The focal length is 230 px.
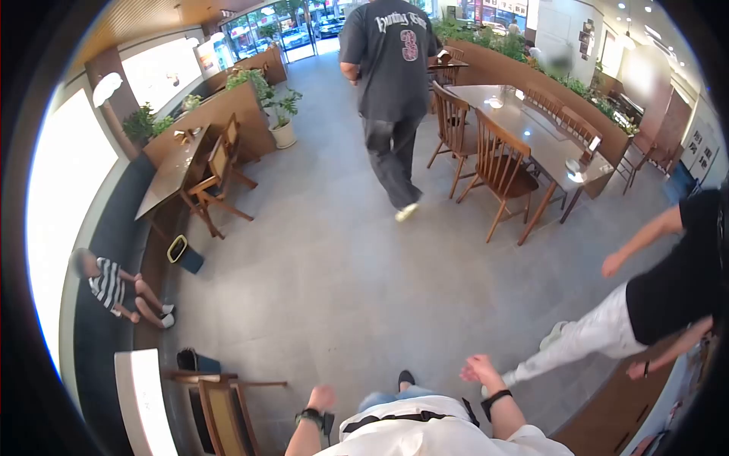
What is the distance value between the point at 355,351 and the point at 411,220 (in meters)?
0.919

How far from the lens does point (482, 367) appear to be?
1.599ft

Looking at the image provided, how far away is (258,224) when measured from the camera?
1.758 m

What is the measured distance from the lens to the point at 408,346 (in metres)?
1.218

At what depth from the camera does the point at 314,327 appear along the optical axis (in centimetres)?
128.1

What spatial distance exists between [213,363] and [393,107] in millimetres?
1960

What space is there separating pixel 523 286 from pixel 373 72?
156.2 cm

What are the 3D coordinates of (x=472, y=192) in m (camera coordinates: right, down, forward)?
(0.741, -0.333, 1.797)

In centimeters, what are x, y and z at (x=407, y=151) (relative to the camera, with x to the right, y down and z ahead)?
(17.0, -54.4, 149.9)

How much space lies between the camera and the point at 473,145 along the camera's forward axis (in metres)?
1.902

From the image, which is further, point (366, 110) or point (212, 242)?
point (212, 242)

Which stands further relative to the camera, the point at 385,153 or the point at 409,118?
the point at 385,153

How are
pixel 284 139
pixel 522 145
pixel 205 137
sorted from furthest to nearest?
1. pixel 284 139
2. pixel 205 137
3. pixel 522 145

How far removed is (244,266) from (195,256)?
62.8 centimetres

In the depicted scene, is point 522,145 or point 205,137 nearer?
point 522,145

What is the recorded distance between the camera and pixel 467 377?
1.760ft

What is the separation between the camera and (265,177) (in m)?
2.024

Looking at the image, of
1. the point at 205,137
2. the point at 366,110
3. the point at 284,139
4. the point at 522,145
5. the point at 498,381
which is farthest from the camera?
the point at 284,139

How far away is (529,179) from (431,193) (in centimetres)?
75.9

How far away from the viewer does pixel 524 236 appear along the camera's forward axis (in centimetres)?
146.0

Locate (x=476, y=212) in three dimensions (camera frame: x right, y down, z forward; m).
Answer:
(0.721, -0.156, 1.675)

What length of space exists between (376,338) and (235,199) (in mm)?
1830

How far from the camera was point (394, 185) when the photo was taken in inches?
56.52
